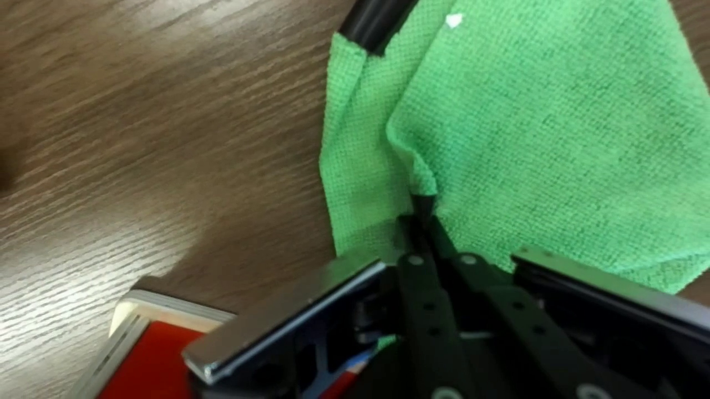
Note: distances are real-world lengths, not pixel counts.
Distance from the point at (425,129) to the point at (529,306)?
About 8.2 centimeters.

Distance from the green towel located at (543,137) to the black strip located at (424,204)?
About 5.4 centimeters.

Distance from the point at (680,49) to the point at (622,180)?
About 5.0 centimeters.

Distance from the point at (46,88) to the point at (131,341)?
About 11.0 centimeters.

Need depth of the green towel located at (543,137) from the camera.
About 16.1 centimeters.

Let me know the depth of the point at (375,146).
About 16.8 centimeters.

